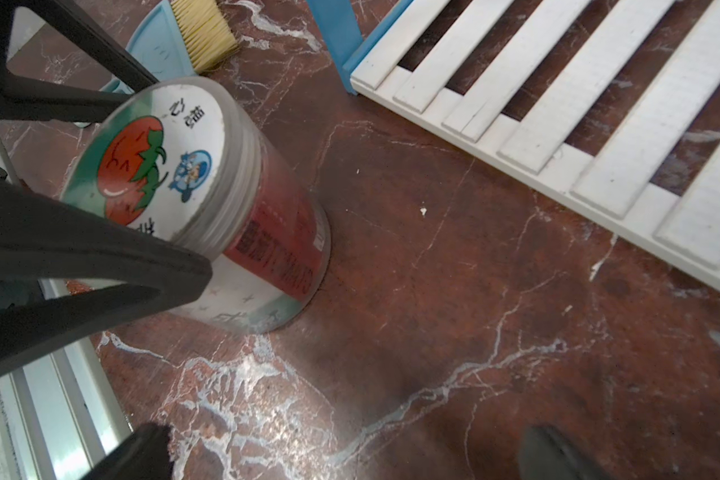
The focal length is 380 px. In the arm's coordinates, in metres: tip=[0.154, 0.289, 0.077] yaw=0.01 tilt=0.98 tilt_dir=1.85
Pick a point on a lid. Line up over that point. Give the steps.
Lid: at (143, 161)
Spot straight below the gripper: (409, 435)
Offset right in the image ~ -0.073 m
Offset up in the image ~ 0.084 m
Image right, in the arm's axes = (cos(yaw), sin(yaw)) = (cos(0.01), sin(0.01)) = (1.000, 0.010)
Image up, in the arm's axes = (-sin(yaw), cos(yaw)) = (-0.010, 1.000)
Move = offset right * image right + offset up * image up = -0.073 * (1.000, 0.010) + 0.084 * (-0.010, 1.000) = (-0.074, 0.083) m
Goal = tip + move = (0.154, 0.289) + (-0.074, 0.083) = (0.080, 0.372) m
Length of the move = sqrt((-0.074)**2 + 0.083**2) = 0.111 m
Lined up before moving (within 0.02 m)? 0.111 >= 0.02, so no
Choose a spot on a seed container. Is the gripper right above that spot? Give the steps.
Seed container: at (262, 243)
Spot straight below the gripper: (409, 435)
Offset right in the image ~ -0.039 m
Offset up in the image ~ 0.061 m
Image right, in the arm's axes = (cos(yaw), sin(yaw)) = (cos(0.01), sin(0.01)) = (1.000, 0.010)
Image up, in the arm's axes = (-sin(yaw), cos(yaw)) = (-0.010, 1.000)
Move = offset right * image right + offset up * image up = -0.039 * (1.000, 0.010) + 0.061 * (-0.010, 1.000) = (-0.040, 0.061) m
Goal = tip + move = (0.154, 0.289) + (-0.040, 0.061) = (0.114, 0.350) m
Length of the move = sqrt((-0.040)**2 + 0.061**2) = 0.073 m
Lined up (within 0.02 m)? 0.073 >= 0.02, so no
